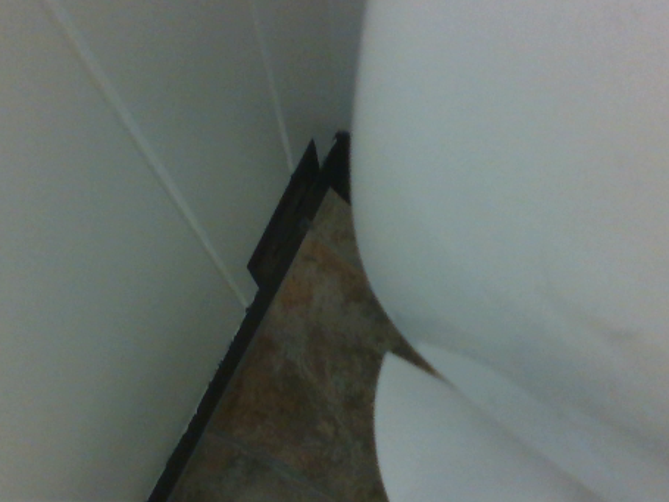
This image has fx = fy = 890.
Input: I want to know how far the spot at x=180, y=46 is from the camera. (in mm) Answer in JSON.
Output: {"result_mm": 435}
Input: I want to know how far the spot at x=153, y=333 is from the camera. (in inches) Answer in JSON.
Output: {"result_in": 22.5}
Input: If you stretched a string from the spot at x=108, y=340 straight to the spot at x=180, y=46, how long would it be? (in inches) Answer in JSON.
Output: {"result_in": 6.9}
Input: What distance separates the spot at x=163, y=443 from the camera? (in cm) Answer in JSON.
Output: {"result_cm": 71.2}
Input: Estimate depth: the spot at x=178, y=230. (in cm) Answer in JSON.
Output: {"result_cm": 53.7}
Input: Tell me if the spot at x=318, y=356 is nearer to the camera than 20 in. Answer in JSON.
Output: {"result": false}
